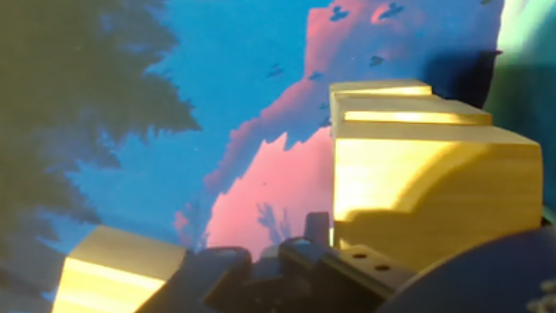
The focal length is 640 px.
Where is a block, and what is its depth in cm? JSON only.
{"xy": [438, 186], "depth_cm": 18.3}
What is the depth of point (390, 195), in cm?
18.4
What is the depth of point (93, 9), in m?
0.415
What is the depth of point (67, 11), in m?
0.415
